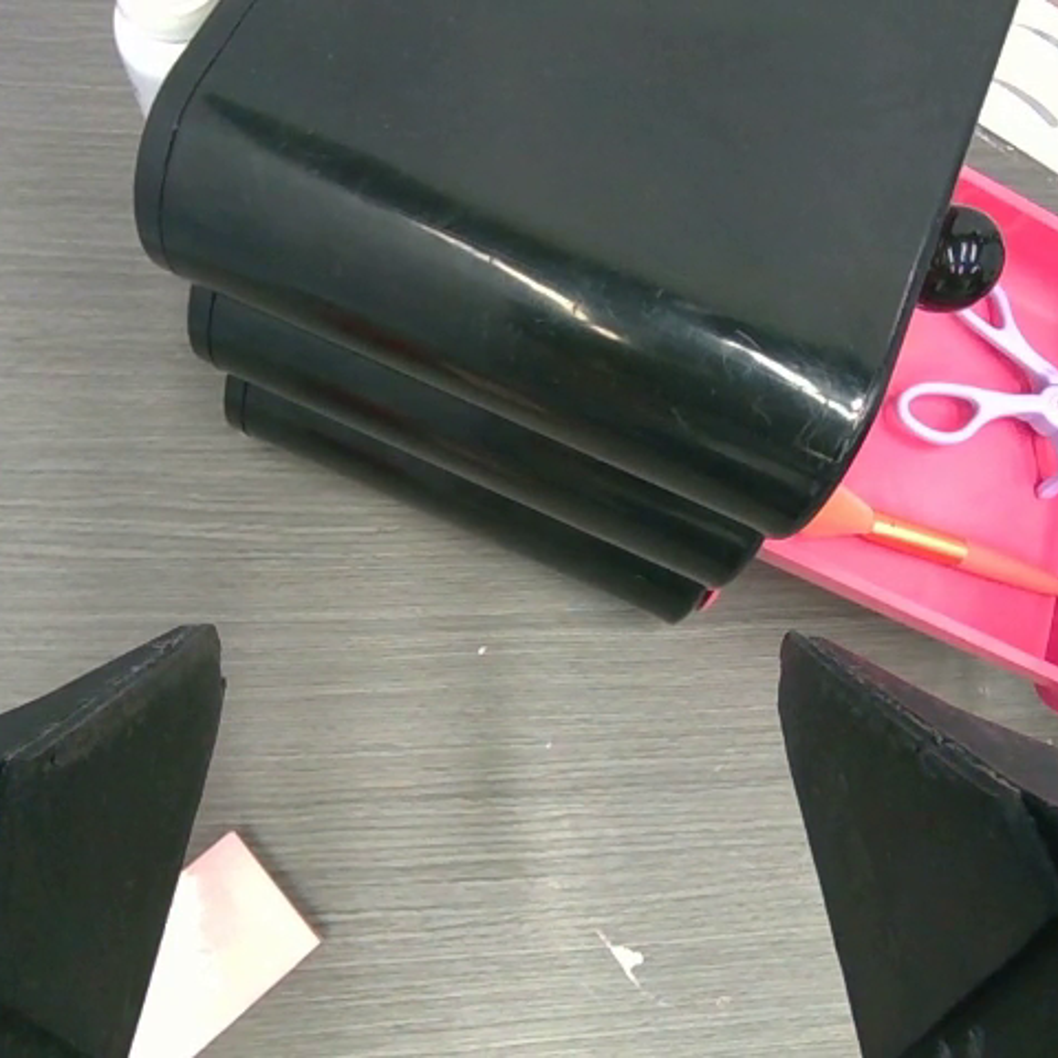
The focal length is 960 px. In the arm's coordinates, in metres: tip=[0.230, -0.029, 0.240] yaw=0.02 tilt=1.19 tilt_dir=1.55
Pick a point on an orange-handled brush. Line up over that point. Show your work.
Orange-handled brush: pixel (854, 523)
Going straight down, the gripper lands at: (451, 768)
Error right in the image ≈ 0.136 m
Error up in the image ≈ 0.077 m
Image right, in the arm's axes = (cos(yaw), sin(yaw)) = (cos(0.02), sin(0.02)) = (1.000, 0.020)
Image up, in the arm's axes = (-sin(yaw), cos(yaw)) = (-0.020, 1.000)
Move = error right × image right + error up × image up = 0.136 × (1.000, 0.020) + 0.077 × (-0.020, 1.000) = (0.134, 0.080) m
Goal = tip + move = (0.230, -0.029) + (0.134, 0.080) = (0.364, 0.051) m
Distance to move = √(0.134² + 0.080²) = 0.156 m
Lined up before the move (within 0.02 m)? 0.156 ≥ 0.02, so no
